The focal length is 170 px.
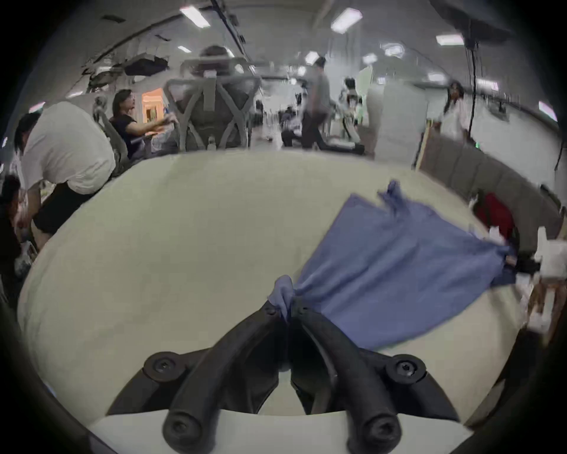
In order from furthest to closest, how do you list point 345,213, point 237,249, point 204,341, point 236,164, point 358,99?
point 358,99, point 236,164, point 345,213, point 237,249, point 204,341

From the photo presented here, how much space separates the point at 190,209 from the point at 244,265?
0.217m

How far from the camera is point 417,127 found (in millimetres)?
2123

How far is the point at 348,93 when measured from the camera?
6.596ft

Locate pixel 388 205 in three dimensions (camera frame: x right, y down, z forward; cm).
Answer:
(29.8, -6.3, 41.8)

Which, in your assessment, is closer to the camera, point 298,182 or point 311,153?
point 298,182

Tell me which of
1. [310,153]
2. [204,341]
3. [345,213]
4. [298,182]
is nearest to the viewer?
[204,341]

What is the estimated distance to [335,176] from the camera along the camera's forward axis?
56.7cm

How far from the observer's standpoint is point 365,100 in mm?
2531

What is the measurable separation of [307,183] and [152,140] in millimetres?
1366

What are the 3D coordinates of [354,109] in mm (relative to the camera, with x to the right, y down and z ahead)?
(1153, -1928, 2164)

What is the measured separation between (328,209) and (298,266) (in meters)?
0.188

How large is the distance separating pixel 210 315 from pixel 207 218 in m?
0.207

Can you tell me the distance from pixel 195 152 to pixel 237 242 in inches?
32.24

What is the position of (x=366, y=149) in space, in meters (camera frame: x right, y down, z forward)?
(1.641, -1.549, 2.867)

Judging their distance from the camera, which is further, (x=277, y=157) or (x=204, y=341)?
(x=277, y=157)

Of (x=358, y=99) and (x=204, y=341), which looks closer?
(x=204, y=341)

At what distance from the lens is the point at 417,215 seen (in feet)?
1.199

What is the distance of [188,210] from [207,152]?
639mm

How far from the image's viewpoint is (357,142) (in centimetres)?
252.8

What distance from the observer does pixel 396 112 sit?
6.751 feet

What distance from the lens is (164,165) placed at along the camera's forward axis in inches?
25.40

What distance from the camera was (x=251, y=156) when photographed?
2.387ft
